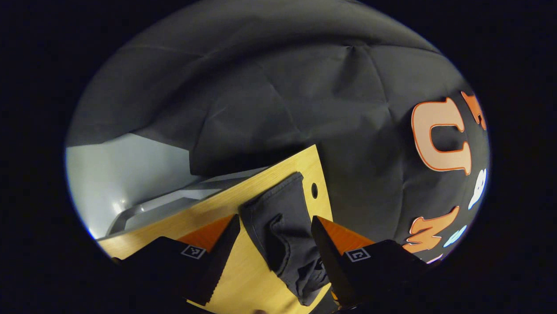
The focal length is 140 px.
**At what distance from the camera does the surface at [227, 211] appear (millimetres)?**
184 millimetres.

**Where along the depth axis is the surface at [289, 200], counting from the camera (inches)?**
12.1 inches.

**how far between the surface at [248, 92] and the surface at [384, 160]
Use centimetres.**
62.5 centimetres.

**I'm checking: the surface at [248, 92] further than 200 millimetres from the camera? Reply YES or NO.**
YES.

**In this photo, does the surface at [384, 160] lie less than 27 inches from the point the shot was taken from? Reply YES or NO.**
YES.

